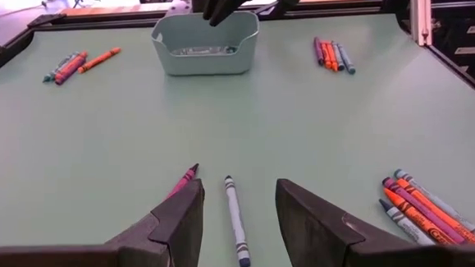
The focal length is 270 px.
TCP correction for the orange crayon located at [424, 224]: 6 inches right; 3 inches down
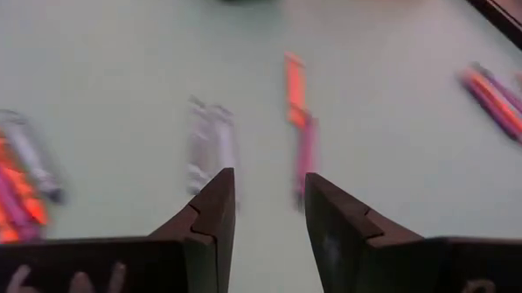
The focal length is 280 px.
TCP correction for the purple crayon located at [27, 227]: 6 inches left; 2 inches down
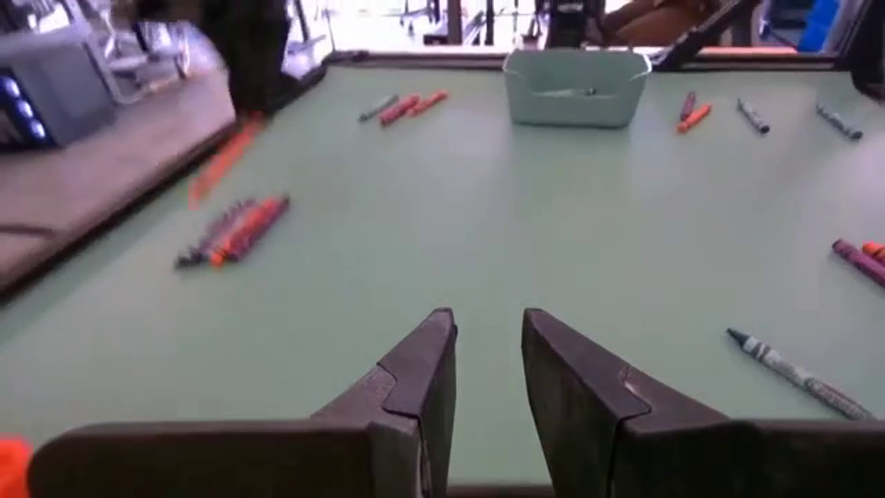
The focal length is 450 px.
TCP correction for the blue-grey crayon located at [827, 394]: 7 inches right; 3 inches down
